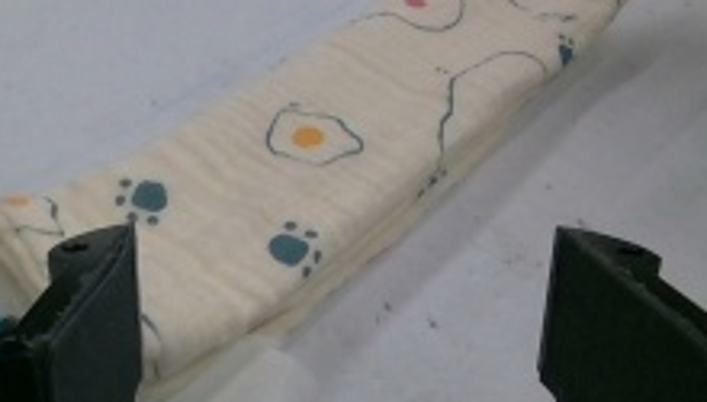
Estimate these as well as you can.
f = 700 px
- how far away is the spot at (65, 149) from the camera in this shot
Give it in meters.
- The depth is 0.223 m.
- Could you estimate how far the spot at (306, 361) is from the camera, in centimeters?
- The camera is 19.0 cm from the spot at (306, 361).
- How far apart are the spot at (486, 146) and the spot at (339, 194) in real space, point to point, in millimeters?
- About 80 mm.
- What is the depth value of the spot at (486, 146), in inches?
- Close to 10.2 in.
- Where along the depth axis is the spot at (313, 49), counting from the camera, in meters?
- 0.252 m or so.
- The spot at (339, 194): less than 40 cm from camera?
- yes
